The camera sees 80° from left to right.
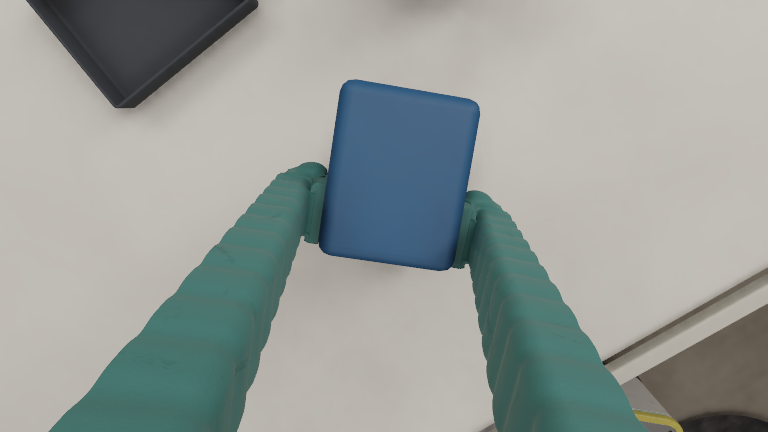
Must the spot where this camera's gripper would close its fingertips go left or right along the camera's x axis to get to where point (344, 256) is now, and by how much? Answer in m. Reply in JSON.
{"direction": "left", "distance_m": 0.026}

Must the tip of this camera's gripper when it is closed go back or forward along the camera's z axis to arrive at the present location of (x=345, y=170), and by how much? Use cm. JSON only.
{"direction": "back", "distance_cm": 5.4}

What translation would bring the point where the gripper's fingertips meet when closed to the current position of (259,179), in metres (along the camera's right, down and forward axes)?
(-0.128, -0.035, 0.149)

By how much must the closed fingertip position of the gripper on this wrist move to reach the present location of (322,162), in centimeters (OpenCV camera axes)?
(-6.4, -5.1, 14.4)

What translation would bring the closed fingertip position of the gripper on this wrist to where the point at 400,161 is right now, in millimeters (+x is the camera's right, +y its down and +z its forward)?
(5, -28, -53)

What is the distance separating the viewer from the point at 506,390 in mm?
125

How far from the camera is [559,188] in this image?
448 millimetres

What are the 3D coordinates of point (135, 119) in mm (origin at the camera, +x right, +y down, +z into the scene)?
(-240, -93, 441)

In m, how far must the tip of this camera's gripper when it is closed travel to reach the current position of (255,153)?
0.20

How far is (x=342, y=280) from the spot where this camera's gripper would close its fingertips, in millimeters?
193

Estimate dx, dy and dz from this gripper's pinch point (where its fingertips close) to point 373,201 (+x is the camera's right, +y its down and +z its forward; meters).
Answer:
(-0.010, -0.006, -0.051)

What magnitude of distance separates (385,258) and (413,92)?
0.305ft

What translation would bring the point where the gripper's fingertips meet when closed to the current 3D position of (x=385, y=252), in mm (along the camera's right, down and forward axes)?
(-3, 22, -48)

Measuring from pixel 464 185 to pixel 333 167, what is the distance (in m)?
0.07

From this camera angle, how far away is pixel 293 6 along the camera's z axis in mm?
413

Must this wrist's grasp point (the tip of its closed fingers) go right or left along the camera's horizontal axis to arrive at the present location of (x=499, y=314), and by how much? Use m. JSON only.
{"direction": "right", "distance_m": 0.035}

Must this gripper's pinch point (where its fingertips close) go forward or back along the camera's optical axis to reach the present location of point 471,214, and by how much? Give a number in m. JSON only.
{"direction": "back", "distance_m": 0.036}

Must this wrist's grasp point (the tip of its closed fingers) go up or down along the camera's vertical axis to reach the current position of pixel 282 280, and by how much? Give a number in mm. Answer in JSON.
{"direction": "down", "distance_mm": 27}

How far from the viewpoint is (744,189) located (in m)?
0.44

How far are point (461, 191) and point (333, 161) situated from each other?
7.3cm
